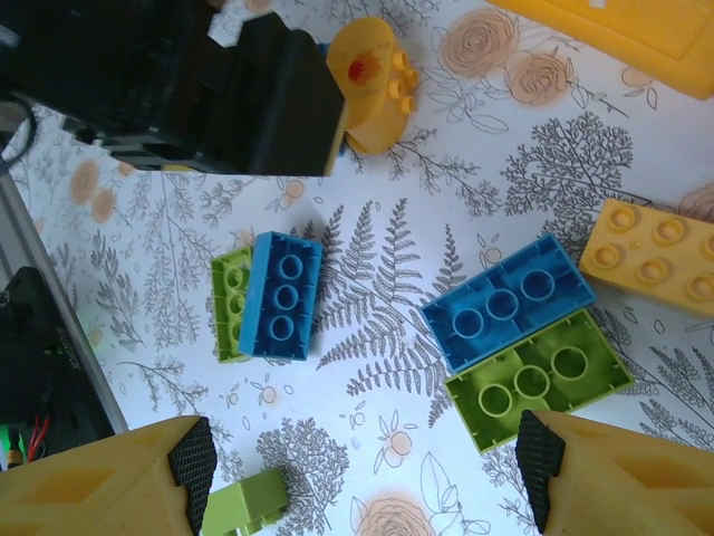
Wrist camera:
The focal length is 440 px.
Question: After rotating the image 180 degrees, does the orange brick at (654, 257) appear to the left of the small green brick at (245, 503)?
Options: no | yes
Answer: yes

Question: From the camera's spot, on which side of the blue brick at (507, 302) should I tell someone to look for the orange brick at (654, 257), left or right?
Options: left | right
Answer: right

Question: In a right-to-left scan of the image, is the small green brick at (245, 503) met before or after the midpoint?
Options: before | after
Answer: after

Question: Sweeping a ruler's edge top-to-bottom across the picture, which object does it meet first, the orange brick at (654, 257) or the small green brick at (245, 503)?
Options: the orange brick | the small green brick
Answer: the orange brick

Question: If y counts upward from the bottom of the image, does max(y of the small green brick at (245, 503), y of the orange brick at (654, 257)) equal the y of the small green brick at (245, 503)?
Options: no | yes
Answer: no

